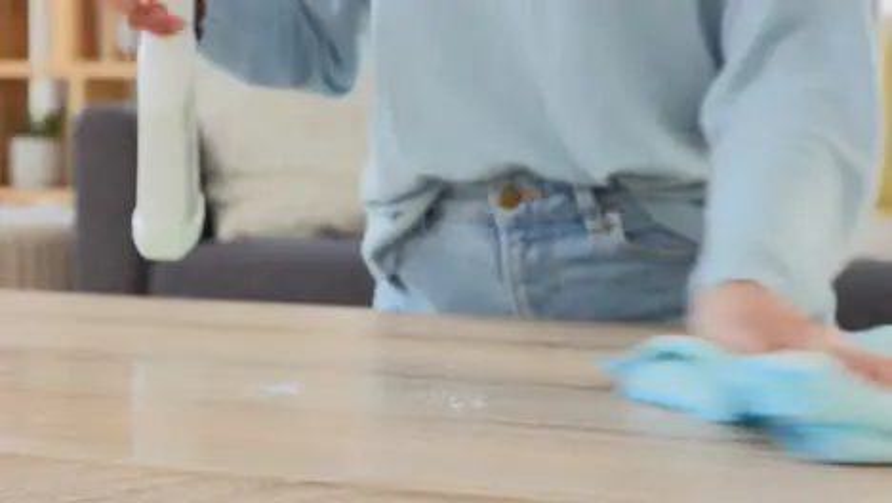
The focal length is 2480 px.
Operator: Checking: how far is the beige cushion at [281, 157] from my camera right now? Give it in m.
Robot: ~4.745 metres
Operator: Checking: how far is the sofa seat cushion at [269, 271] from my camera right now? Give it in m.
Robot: ~4.516 metres
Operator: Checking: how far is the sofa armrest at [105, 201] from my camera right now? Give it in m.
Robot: ~4.653 metres
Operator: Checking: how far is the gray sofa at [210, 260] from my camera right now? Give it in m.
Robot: ~4.554 metres
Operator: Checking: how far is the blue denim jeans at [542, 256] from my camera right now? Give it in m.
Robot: ~2.761 metres
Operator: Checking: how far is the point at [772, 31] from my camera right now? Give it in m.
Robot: ~2.557 metres
